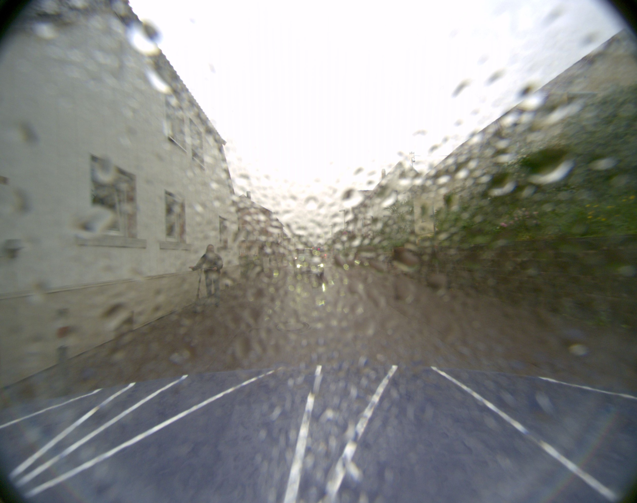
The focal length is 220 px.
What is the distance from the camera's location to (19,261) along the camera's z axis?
2.66 m

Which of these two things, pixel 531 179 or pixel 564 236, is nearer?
pixel 564 236

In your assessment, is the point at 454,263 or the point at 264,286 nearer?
the point at 454,263

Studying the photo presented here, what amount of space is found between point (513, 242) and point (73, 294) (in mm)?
9415

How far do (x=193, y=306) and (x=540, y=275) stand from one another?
7.93m

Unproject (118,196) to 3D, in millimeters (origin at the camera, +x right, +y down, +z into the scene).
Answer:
(-3905, -1119, 4342)

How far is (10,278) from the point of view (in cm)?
257

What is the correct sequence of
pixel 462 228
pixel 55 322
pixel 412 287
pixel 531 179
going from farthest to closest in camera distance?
pixel 412 287 → pixel 462 228 → pixel 531 179 → pixel 55 322

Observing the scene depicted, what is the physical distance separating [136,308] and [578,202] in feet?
32.3

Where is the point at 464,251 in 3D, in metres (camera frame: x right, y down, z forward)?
(4.49, -0.07, 6.93)

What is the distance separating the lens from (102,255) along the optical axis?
3705mm

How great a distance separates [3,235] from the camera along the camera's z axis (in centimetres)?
251

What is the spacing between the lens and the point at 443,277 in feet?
25.9

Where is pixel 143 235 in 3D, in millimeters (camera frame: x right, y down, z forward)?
(-3717, -390, 4730)

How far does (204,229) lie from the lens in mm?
7605

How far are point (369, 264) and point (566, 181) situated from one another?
14.9m

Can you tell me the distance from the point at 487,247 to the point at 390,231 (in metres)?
16.5

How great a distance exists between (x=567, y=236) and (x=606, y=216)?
59 cm

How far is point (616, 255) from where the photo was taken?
11.4ft

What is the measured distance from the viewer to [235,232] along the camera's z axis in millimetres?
10921

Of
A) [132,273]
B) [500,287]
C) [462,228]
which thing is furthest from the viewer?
[462,228]

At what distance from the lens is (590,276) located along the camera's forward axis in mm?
3676

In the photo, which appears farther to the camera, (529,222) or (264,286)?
(264,286)
